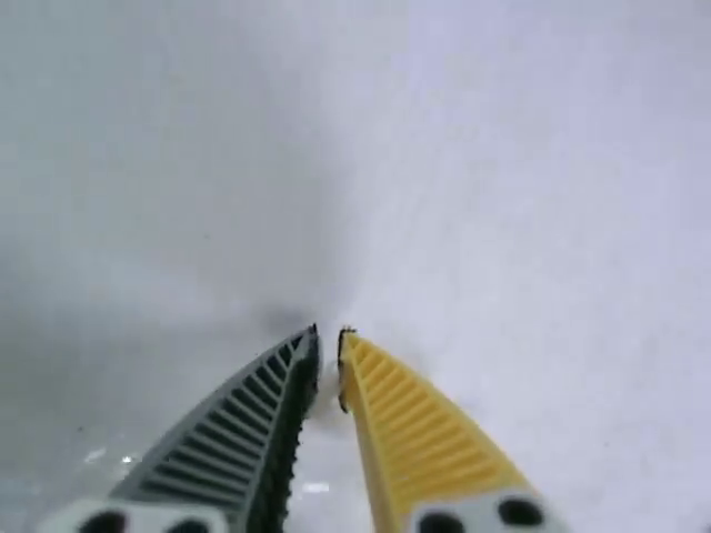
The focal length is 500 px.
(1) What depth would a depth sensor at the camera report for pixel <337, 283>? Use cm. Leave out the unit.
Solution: 13.8
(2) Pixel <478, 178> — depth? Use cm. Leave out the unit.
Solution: 13.4
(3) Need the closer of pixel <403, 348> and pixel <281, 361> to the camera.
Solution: pixel <281, 361>
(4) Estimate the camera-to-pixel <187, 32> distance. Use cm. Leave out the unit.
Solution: 11.8
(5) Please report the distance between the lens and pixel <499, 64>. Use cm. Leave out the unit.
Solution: 12.8
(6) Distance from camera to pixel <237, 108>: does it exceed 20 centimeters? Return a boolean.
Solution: False
